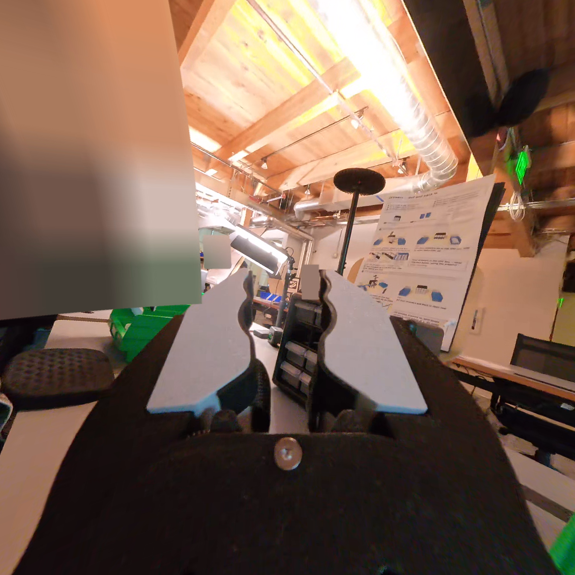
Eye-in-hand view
sensor-to-pixel (292, 113) distance ... 3.1 m.
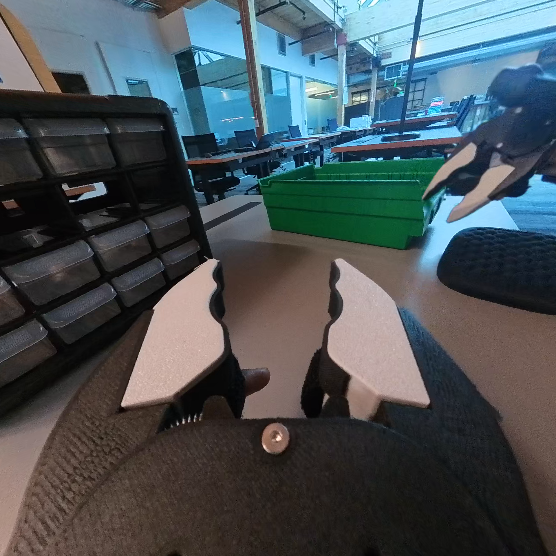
sensor-to-pixel (185, 20) distance ... 4.1 m.
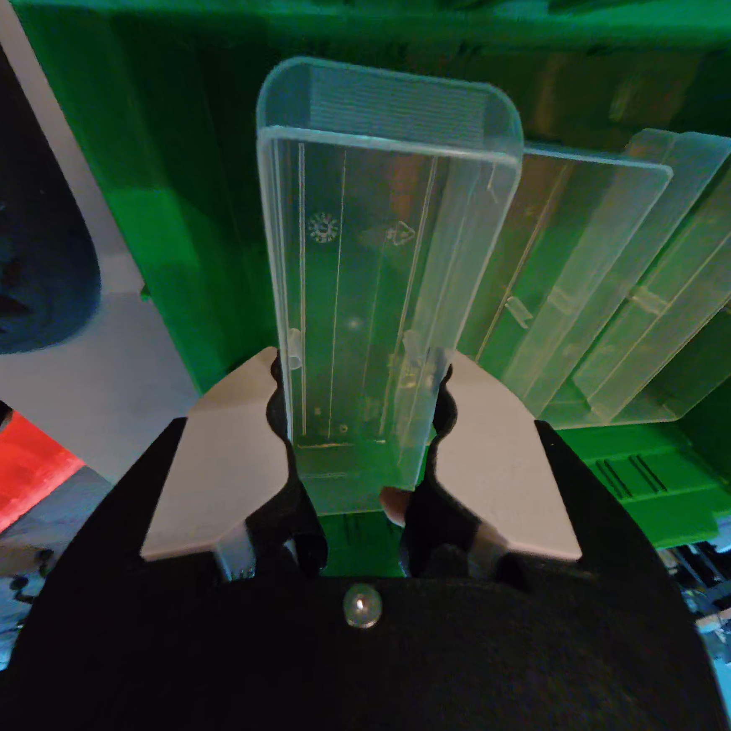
sensor-to-pixel (721, 411) distance ... 0.2 m.
